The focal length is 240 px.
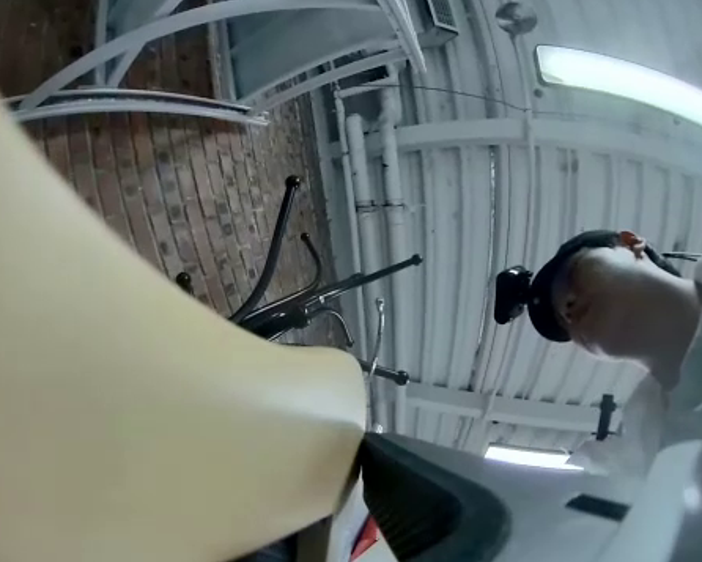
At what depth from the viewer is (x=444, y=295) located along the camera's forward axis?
5.421ft

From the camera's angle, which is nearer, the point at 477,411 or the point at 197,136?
the point at 197,136

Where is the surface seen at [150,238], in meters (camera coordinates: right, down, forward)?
(-0.555, -0.137, 0.540)

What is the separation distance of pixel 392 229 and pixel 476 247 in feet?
2.09

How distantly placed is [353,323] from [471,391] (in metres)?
1.19

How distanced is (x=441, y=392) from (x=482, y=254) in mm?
1158

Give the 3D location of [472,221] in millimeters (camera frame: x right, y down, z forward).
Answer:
(773, -393, 1439)

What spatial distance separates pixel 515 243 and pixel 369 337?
1.12 m

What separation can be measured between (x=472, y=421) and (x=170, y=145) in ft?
8.83

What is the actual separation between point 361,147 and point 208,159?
2.514 ft

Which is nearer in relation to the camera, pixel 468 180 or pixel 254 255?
pixel 254 255

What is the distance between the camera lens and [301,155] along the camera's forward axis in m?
1.17

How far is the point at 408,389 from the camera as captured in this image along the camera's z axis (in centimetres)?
186.1

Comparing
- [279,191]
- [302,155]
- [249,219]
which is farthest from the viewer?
[302,155]

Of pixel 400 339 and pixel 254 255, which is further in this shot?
pixel 400 339

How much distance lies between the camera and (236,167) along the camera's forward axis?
2.662 ft

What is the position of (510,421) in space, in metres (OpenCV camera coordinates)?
(1.281, 1.051, 1.484)

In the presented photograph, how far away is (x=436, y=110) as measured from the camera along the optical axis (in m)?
1.32

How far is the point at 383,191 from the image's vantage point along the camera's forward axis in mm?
1318

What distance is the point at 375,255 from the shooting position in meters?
1.35

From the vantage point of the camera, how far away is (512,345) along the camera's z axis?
5.009ft

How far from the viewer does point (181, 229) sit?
2.064 feet

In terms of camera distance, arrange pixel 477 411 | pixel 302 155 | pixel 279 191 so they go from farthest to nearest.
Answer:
1. pixel 477 411
2. pixel 302 155
3. pixel 279 191
